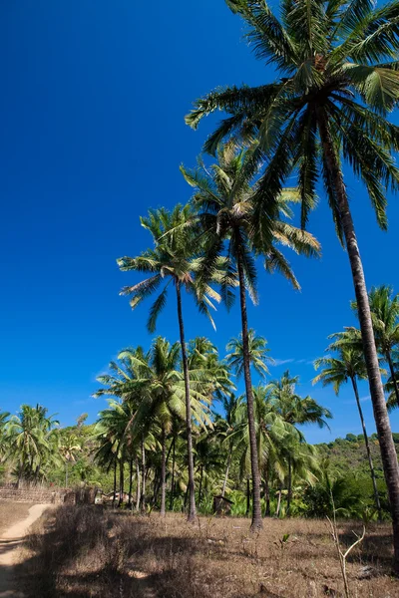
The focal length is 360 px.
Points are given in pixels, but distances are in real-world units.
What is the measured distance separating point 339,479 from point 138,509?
13.8m

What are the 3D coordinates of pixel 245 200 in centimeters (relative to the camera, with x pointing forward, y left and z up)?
(1411, -184, 390)

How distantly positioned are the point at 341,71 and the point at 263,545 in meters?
12.3

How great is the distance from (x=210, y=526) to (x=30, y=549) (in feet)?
20.9

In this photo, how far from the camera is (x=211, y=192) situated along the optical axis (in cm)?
1473

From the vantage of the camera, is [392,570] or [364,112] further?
[364,112]

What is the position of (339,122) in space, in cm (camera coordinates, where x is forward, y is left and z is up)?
(984, -388, 491)

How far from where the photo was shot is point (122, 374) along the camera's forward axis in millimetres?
25688

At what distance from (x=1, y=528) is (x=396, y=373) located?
23657 millimetres

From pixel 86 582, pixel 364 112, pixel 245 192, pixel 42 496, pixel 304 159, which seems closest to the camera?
pixel 86 582

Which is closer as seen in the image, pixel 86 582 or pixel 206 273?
pixel 86 582

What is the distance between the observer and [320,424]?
31344mm

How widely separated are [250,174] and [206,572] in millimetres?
9302

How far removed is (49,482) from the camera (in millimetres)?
58531

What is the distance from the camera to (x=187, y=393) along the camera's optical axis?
56.9 feet

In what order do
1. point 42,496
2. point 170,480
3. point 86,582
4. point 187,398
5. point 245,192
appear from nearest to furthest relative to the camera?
point 86,582 → point 245,192 → point 187,398 → point 42,496 → point 170,480

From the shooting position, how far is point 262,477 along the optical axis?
104ft

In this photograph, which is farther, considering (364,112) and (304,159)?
(304,159)

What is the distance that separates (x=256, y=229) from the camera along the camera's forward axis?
10523 mm

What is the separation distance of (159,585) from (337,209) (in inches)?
406

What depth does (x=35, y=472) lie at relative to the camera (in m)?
49.2

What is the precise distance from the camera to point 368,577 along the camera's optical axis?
6559mm

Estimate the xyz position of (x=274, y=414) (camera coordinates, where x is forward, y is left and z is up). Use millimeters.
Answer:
(25719, -5452, -8341)
